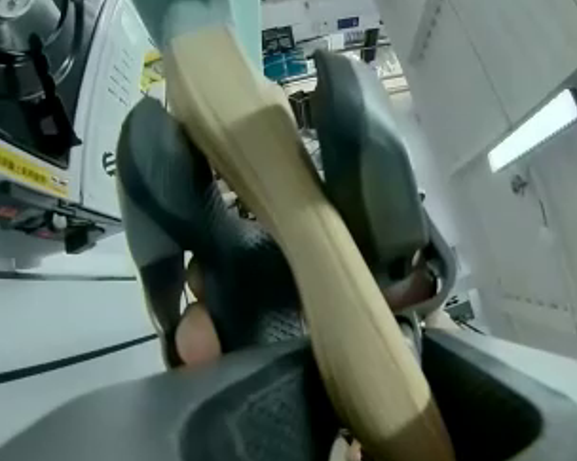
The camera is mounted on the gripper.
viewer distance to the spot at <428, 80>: 3.29 m
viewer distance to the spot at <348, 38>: 4.01 m
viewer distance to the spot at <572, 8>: 0.88 m
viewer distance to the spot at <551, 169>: 1.59 m
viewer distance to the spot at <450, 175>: 3.39 m
